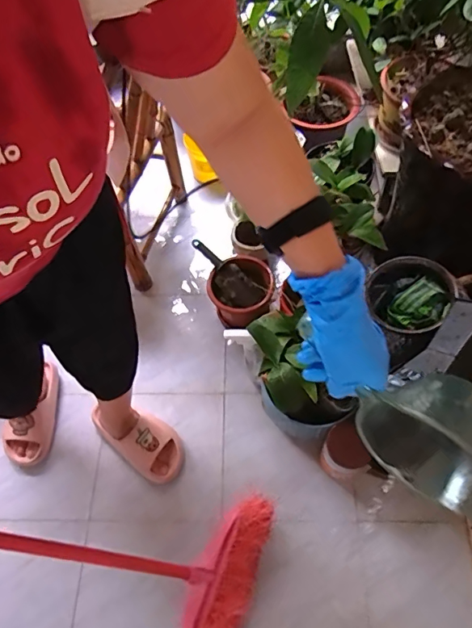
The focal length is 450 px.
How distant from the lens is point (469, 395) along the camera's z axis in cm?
52.9

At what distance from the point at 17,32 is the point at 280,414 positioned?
0.911 m

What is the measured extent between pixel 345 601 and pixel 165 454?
49.7 centimetres

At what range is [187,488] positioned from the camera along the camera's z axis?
1.064 metres

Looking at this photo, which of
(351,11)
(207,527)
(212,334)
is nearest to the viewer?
(351,11)

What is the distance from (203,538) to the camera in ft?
3.286

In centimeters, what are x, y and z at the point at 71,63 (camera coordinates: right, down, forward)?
(-8.0, -12.3, 22.0)

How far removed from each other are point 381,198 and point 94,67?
131.6 cm

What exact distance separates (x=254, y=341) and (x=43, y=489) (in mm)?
630

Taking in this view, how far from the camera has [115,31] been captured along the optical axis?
10.46 inches

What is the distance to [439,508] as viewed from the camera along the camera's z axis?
41.42 inches

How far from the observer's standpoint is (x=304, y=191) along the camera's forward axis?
412 millimetres

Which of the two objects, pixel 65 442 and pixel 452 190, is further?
pixel 65 442

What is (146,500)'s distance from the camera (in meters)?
1.063

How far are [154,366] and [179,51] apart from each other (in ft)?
3.329

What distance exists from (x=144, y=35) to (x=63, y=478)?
43.01 inches

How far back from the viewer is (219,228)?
5.422ft

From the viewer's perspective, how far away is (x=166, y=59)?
284 millimetres

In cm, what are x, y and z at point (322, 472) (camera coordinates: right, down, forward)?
(20.5, 37.7, 107.1)

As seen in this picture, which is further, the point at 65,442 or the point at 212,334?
the point at 212,334

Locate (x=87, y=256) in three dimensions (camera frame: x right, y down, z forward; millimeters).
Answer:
(-194, -76, 589)

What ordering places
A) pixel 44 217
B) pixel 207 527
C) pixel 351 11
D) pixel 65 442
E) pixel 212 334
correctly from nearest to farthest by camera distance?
pixel 44 217 → pixel 351 11 → pixel 207 527 → pixel 65 442 → pixel 212 334

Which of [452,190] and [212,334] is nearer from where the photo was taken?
[452,190]
